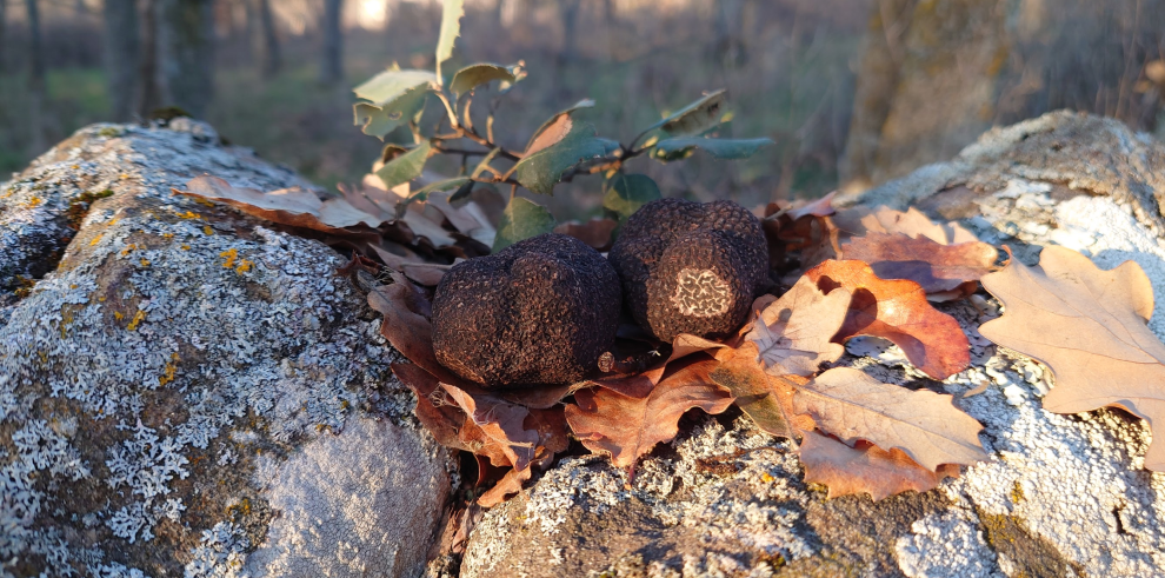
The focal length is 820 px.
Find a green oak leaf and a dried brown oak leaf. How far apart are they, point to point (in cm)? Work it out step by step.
Green oak leaf: at (707, 146), depth ≈ 26.0 cm
Dried brown oak leaf: at (286, 206), depth ≈ 23.9 cm
Gap across the image ≈ 12.8 cm
Depth gap = 26.0 - 23.9 = 2.1 cm
Distance = √(gap across the image² + depth gap²) = √(12.8² + 2.1²) = 13.0 cm
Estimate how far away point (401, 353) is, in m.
0.212
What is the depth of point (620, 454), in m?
0.198
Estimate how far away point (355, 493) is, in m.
0.199
